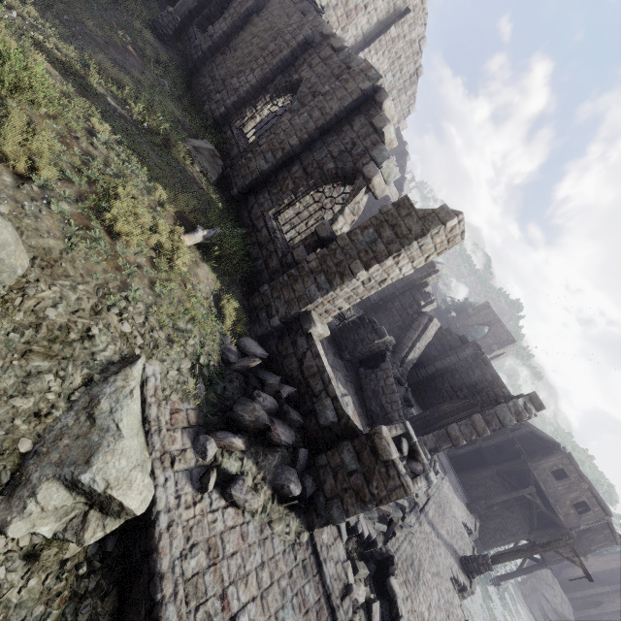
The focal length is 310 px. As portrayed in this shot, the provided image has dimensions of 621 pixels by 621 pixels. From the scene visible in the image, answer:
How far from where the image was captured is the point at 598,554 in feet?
190

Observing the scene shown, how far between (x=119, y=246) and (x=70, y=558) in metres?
4.44

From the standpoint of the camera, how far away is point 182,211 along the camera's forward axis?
7773mm

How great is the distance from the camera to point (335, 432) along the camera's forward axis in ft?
23.5

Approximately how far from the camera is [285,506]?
20.3ft

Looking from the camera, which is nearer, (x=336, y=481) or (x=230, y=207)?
(x=336, y=481)

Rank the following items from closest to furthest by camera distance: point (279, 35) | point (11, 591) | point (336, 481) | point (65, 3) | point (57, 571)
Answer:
1. point (11, 591)
2. point (57, 571)
3. point (336, 481)
4. point (65, 3)
5. point (279, 35)

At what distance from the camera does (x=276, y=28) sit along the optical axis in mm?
13320

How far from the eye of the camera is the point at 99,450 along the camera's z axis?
12.1 feet

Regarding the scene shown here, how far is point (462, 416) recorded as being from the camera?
15.4 metres

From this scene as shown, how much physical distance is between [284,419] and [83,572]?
3.80 metres

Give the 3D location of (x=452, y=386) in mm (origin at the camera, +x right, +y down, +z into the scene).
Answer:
(10751, 5761, 23484)

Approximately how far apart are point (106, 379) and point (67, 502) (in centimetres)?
148

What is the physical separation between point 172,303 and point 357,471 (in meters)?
5.10

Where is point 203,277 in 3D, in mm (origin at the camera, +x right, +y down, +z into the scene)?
(-2610, -815, 7559)

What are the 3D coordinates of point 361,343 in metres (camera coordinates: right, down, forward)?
(2.04, 1.34, 12.42)

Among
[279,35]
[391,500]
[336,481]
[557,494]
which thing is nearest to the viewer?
[391,500]

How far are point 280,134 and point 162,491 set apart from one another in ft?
35.0

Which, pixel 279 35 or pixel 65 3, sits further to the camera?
pixel 279 35

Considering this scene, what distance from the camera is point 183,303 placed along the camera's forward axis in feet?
21.2

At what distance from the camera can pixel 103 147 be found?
20.5ft

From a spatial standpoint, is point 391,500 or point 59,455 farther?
point 391,500

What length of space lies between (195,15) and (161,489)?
23.6 m
